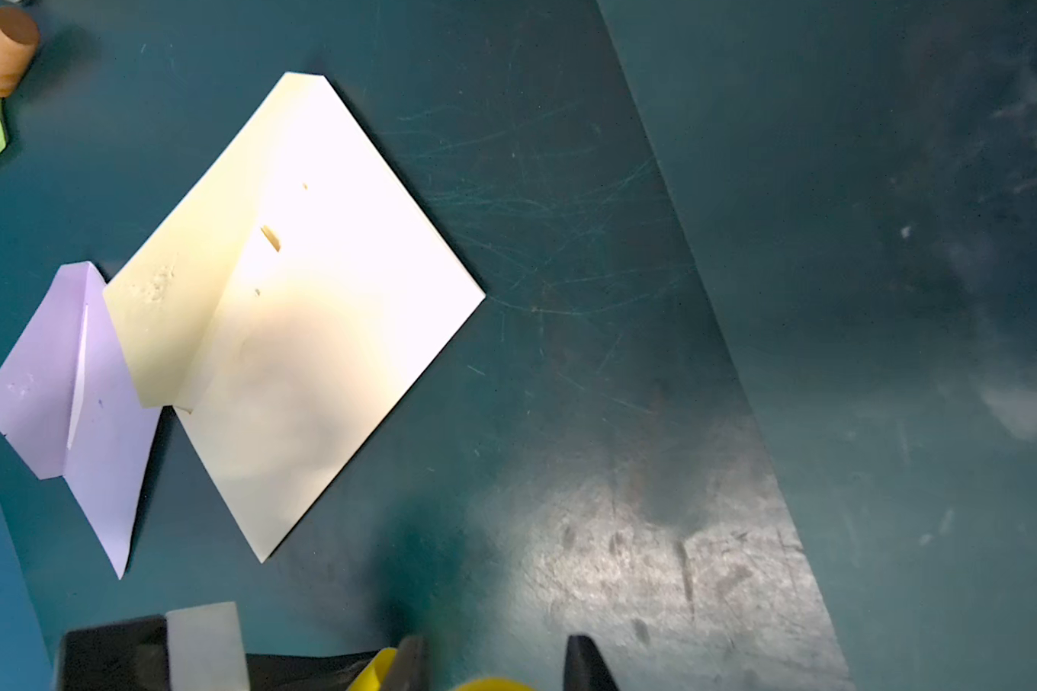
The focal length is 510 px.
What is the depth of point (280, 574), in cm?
29.8
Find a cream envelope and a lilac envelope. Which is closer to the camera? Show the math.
Cream envelope: at (294, 292), depth ≈ 24.6 cm
Lilac envelope: at (61, 401), depth ≈ 40.9 cm
Compare the depths: 24.6 < 40.9
Answer: cream envelope
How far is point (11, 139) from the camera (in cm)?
38.8
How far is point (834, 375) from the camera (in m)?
0.139
